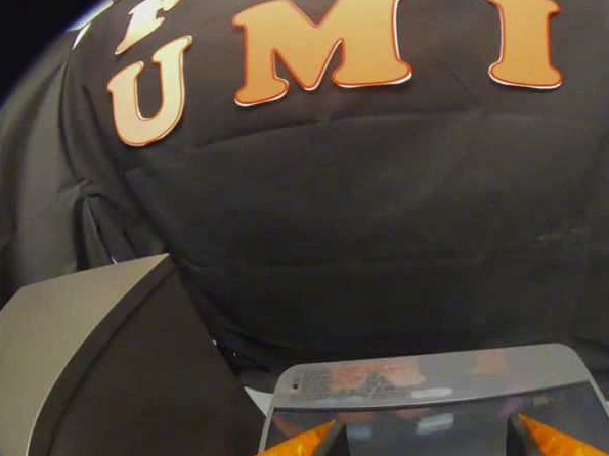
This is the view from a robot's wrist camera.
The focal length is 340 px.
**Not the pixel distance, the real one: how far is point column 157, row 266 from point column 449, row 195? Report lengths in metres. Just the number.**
0.621

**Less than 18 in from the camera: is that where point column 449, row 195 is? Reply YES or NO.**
NO

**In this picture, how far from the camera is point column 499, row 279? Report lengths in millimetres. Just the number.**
725

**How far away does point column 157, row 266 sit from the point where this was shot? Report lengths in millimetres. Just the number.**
261

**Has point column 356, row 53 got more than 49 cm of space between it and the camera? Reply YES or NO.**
YES

